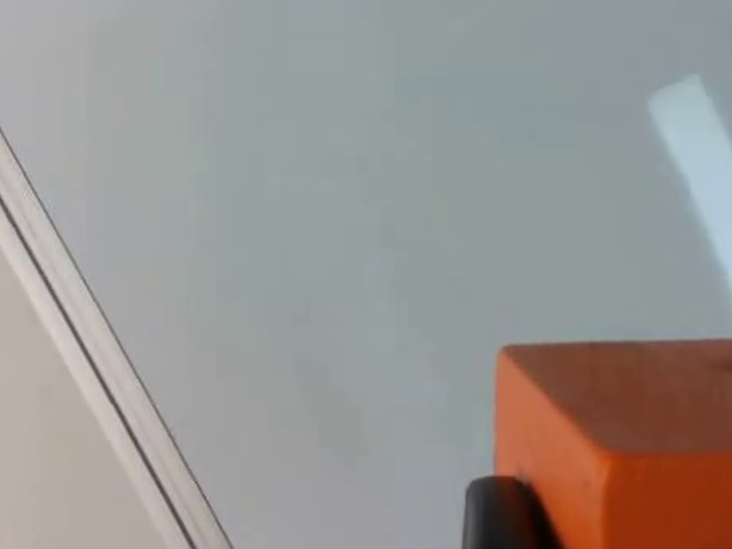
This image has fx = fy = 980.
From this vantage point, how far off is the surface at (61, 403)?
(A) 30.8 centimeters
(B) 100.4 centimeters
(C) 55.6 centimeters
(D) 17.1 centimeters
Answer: A
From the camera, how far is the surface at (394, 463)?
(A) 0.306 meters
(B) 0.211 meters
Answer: A
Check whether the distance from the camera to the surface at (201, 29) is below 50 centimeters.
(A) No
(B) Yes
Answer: B
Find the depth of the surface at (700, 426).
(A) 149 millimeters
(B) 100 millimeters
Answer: B
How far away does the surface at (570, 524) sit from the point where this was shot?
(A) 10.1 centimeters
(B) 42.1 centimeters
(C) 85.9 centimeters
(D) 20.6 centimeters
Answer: A
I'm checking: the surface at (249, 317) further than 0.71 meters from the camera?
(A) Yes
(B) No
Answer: B
